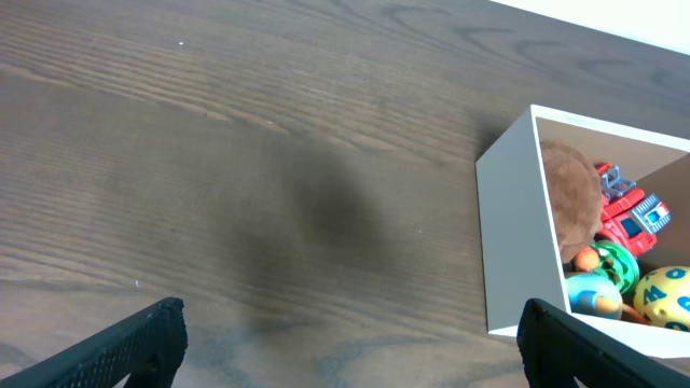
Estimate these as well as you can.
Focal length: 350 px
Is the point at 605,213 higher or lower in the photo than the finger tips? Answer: In the photo, the point at 605,213 appears higher than the finger tips.
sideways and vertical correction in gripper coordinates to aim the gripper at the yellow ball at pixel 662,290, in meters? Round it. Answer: To center the yellow ball at pixel 662,290 on the tool axis, the gripper moves 0.26 meters to the right and 0.12 meters down.
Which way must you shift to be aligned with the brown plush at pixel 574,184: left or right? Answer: From what I can see, right.
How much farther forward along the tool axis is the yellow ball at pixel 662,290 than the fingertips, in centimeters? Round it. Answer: The yellow ball at pixel 662,290 is 15 centimeters ahead.
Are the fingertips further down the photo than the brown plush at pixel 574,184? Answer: Yes.
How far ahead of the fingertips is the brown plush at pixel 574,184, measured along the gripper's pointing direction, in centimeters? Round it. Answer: About 21 centimeters, forward only.
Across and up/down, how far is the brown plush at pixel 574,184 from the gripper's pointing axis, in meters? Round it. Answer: The gripper should go 0.20 meters to the right and 0.05 meters down.
